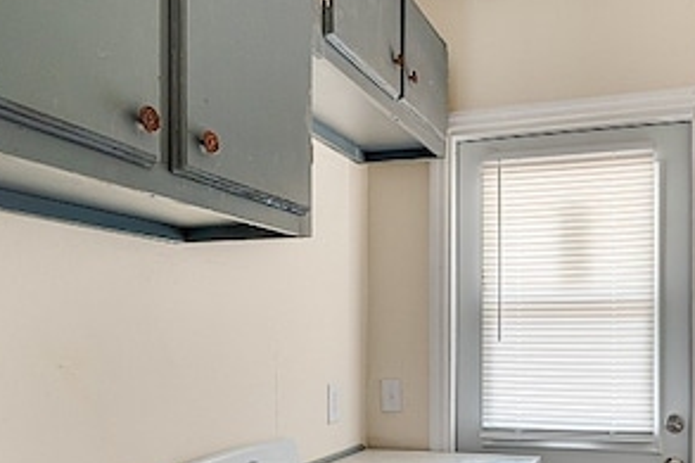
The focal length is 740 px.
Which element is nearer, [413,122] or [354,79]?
[354,79]

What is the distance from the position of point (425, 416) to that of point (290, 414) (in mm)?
610

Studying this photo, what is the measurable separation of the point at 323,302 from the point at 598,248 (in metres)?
0.93

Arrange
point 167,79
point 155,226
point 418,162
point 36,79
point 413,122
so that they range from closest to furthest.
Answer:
point 36,79 → point 167,79 → point 155,226 → point 413,122 → point 418,162

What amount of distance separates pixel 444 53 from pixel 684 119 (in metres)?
0.83

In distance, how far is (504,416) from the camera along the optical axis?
8.14 ft

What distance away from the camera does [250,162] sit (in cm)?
134

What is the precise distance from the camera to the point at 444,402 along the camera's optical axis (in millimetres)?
2519

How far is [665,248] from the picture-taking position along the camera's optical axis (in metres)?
2.32

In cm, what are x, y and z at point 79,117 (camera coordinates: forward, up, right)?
(100, 13, -32)

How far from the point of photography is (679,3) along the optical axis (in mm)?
2362

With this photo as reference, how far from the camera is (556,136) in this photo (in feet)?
8.30

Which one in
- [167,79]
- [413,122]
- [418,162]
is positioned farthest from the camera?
[418,162]

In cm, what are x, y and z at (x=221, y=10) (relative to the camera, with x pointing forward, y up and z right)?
(130, 35, -19)

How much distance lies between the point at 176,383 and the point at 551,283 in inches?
52.7

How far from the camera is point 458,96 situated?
264 cm

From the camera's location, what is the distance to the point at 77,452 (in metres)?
1.41

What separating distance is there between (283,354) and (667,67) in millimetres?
1521

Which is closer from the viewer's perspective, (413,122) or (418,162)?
(413,122)

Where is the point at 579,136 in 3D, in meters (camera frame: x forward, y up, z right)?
(2.49, 0.32, 0.80)

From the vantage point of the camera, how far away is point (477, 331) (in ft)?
8.36

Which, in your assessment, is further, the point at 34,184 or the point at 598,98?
the point at 598,98

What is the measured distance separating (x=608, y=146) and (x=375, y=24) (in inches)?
37.8
